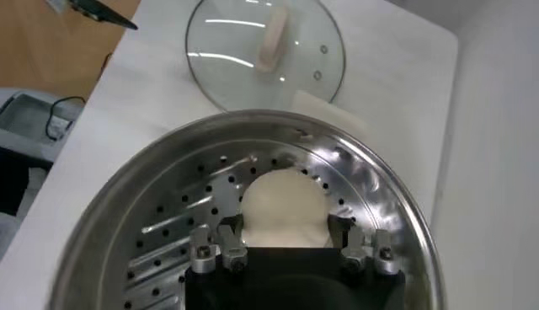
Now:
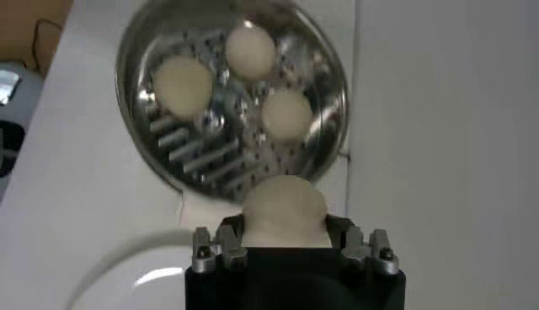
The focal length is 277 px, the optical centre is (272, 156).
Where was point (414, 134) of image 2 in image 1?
out of view
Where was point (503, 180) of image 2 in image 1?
out of view
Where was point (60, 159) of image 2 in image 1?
[33, 294]
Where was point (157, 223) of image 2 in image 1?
out of view
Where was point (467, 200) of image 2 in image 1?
out of view
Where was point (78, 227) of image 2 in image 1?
out of view
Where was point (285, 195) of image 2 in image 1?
moved
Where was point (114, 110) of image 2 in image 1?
hidden
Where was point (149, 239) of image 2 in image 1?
out of view
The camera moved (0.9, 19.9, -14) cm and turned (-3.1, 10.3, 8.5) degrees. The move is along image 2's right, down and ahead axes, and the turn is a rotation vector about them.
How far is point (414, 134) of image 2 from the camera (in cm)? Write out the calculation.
Match in image 1: out of view, so can't triangulate
Estimated depth ≈ 46.4 cm
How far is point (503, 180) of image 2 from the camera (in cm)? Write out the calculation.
Match in image 1: out of view, so can't triangulate
Estimated depth ≈ 32.2 cm
